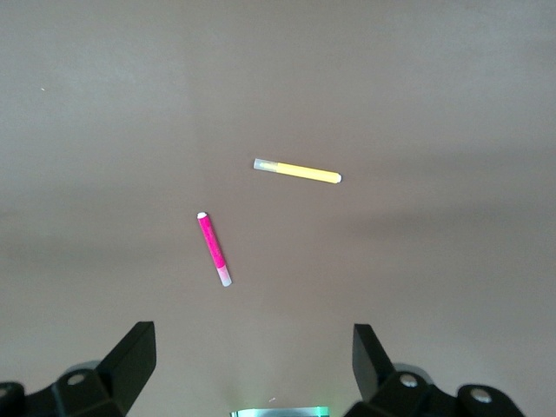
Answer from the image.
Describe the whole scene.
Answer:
Two marker-like pens, one yellow and one magenta, lie apart on a plain greyish-beige surface. Two black gripper fingers reach in from the lower corners. Part of a shiny greenish object shows at the bottom edge between them.
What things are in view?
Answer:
A yellow pen, a magenta pen, two black gripper fingers and a shiny greenish object at the bottom edge are in view.
Quick one: depth of the yellow pen at pixel [297, 170] (millimetres)? Number only.
Answer:
504
How far would I have to move to get from the yellow pen at pixel [297, 170] to the magenta pen at pixel [215, 248] in a straight line (millimetres)? Number only.
Answer:
185
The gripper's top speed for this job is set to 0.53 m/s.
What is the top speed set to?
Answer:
0.53 m/s
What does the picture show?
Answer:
It shows a robot gripper's view of a yellow pen and a magenta pen lying on a plain greyish surface.
So how far away from us is the magenta pen at pixel [215, 248] in this picture (millimetres)? Number only.
Answer:
548
